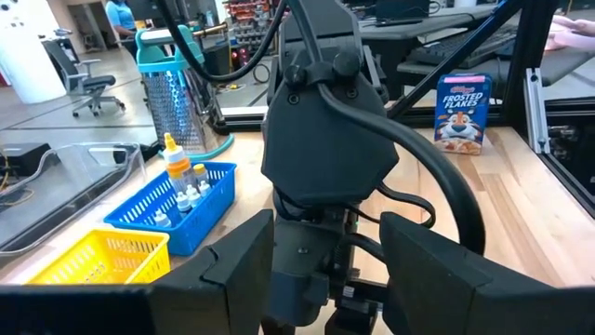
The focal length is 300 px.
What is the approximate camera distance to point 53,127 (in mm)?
3689

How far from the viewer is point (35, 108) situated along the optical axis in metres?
4.266

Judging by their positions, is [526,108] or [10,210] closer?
[10,210]

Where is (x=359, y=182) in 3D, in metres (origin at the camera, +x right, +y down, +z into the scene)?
(0.028, 0.006, 0.144)

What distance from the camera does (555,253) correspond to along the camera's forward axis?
30.8cm

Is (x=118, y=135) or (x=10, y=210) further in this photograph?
(x=118, y=135)

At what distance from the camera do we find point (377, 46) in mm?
852

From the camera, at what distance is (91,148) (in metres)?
0.470

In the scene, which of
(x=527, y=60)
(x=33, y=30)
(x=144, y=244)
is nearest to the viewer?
(x=144, y=244)

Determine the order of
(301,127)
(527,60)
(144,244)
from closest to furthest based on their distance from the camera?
(301,127), (144,244), (527,60)

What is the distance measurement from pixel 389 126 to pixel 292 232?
104 millimetres

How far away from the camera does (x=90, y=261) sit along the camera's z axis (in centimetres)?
34.2

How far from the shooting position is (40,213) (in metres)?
0.463

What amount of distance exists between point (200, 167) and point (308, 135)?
32.7cm

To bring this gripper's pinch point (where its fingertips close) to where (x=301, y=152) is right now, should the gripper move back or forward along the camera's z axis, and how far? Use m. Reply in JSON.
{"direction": "forward", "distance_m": 0.038}

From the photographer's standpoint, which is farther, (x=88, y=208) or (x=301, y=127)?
(x=88, y=208)

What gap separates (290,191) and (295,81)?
0.174 feet

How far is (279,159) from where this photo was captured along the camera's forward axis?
150 millimetres

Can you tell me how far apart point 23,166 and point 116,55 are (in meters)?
3.106

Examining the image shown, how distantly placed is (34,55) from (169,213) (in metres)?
5.386

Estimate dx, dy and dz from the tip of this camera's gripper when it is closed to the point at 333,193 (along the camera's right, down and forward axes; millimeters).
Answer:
(6, -8, 37)

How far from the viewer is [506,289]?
0.056m

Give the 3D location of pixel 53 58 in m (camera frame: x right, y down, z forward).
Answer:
(-3.287, -1.492, 3.968)

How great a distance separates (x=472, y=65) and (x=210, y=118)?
23.78 inches

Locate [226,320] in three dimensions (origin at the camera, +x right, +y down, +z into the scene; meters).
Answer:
(-0.015, 0.030, 0.060)

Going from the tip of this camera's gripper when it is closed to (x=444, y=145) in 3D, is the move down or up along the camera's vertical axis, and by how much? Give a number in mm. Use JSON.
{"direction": "up", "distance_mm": 61}

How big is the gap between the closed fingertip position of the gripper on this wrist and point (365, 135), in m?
0.052
